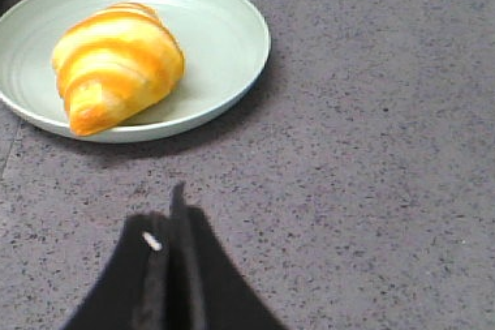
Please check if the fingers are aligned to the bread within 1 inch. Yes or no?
No.
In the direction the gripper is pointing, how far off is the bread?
9.9 inches.
